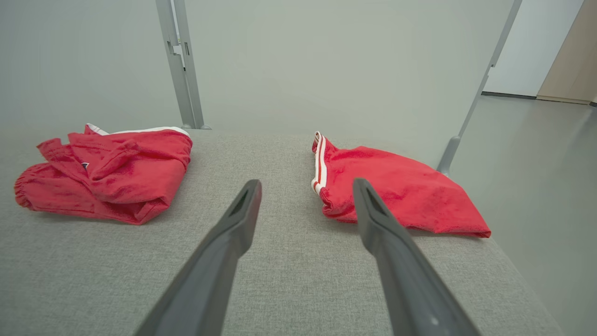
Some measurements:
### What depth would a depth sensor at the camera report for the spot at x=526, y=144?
Around 160.1 centimetres.

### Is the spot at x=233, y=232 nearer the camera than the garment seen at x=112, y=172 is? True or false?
True

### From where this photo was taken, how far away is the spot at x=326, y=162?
Maybe 33.3 centimetres.

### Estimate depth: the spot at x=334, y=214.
24.6 centimetres from the camera.

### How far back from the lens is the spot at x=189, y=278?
Approximately 6.1 centimetres.

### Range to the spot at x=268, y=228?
The depth is 25.7 centimetres.

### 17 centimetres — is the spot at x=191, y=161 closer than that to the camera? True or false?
False

